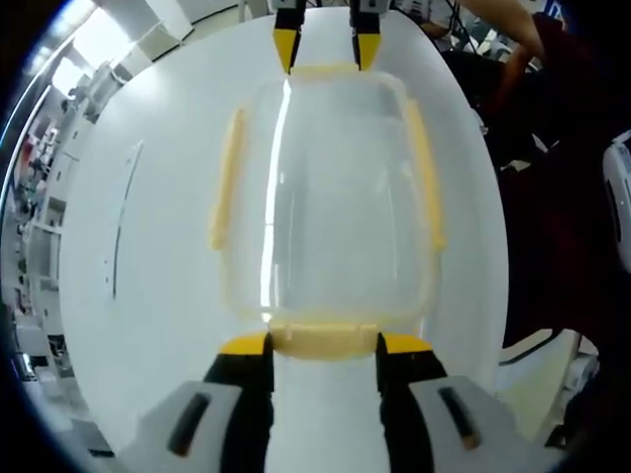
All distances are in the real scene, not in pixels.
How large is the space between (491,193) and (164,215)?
16.49 inches

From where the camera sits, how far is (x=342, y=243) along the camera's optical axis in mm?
198

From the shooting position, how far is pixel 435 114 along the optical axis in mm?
213

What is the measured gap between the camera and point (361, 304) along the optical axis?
18.5 cm

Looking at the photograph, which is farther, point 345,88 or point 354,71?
point 345,88

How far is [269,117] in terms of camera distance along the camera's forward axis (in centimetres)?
23.8

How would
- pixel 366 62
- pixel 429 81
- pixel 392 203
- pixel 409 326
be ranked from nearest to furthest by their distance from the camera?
pixel 366 62 → pixel 409 326 → pixel 392 203 → pixel 429 81

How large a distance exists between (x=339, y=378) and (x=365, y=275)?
4.22 inches

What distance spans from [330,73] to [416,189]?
14.3 centimetres

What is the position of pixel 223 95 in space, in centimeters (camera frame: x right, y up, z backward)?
(-15.0, 22.7, -26.5)

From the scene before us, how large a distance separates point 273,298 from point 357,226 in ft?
0.344

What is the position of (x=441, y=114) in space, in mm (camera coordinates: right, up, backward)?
(166, 163, -212)

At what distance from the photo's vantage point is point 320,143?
220 mm

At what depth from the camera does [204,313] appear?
0.204m

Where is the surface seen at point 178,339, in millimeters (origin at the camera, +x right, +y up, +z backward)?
(-172, -128, -202)

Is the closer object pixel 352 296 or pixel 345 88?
pixel 352 296

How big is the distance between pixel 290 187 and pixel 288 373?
0.192 m

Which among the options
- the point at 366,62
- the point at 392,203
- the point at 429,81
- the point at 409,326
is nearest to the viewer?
the point at 366,62

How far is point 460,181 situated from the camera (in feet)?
0.635

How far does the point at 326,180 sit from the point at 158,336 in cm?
29.7

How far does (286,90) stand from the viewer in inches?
9.65

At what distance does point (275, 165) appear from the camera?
221 millimetres

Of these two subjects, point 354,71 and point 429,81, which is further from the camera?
point 429,81
